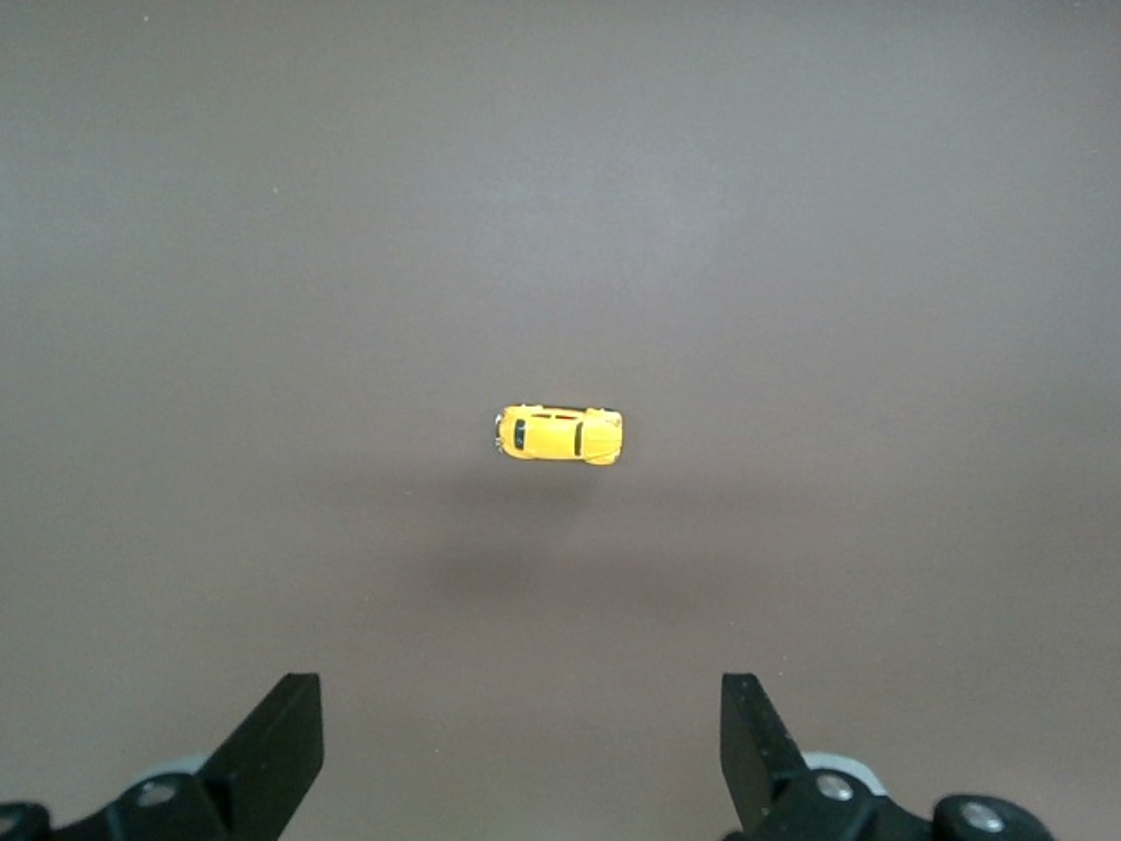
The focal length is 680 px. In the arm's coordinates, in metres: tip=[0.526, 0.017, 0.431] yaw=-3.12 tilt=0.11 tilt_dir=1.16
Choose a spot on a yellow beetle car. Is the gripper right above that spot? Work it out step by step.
Yellow beetle car: at (557, 433)
Where the gripper would land: (577, 404)
Gap right in the image ≈ -0.015 m
Gap up in the image ≈ -0.018 m
Image right, in the arm's axes = (cos(yaw), sin(yaw)) = (cos(-3.12), sin(-3.12)) = (-1.000, -0.022)
Image up, in the arm's axes = (-sin(yaw), cos(yaw)) = (0.022, -1.000)
Move = gap right * image right + gap up * image up = -0.015 * (-1.000, -0.022) + (-0.018) * (0.022, -1.000) = (0.015, 0.018) m
Goal = tip + move = (0.526, 0.017) + (0.015, 0.018) = (0.541, 0.035) m
Distance to move = sqrt(0.015^2 + 0.018^2) = 0.023 m
Lined up (within 0.02 m)? 0.023 >= 0.02, so no
